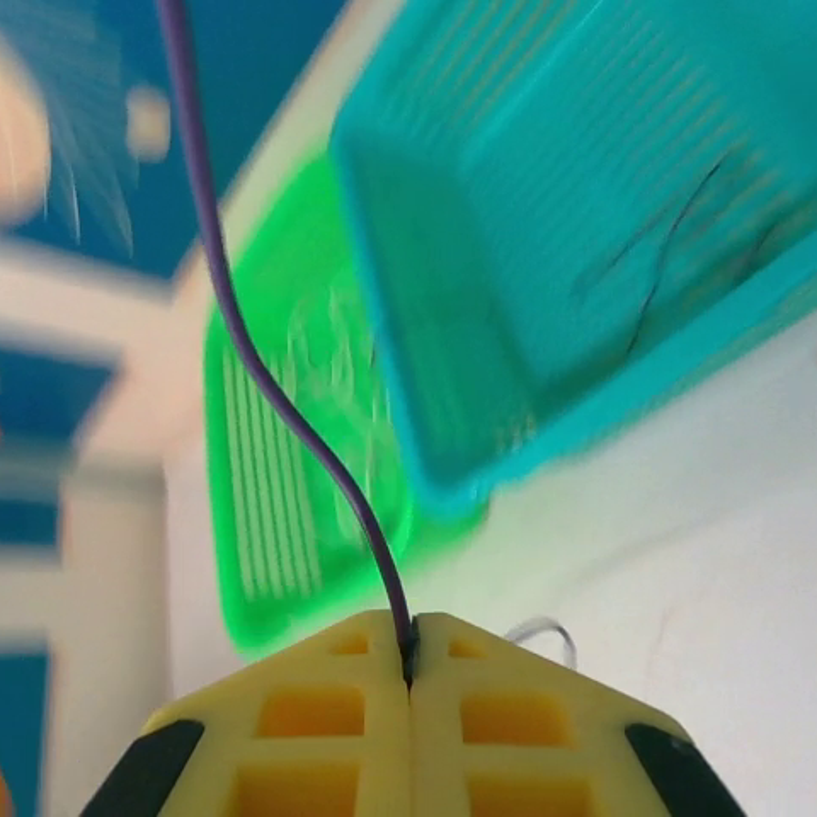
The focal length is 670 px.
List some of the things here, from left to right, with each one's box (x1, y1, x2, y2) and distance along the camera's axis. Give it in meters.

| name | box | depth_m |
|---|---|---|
| green plastic basket | [204, 153, 482, 652] | 0.585 |
| gray wire | [504, 616, 577, 671] | 0.416 |

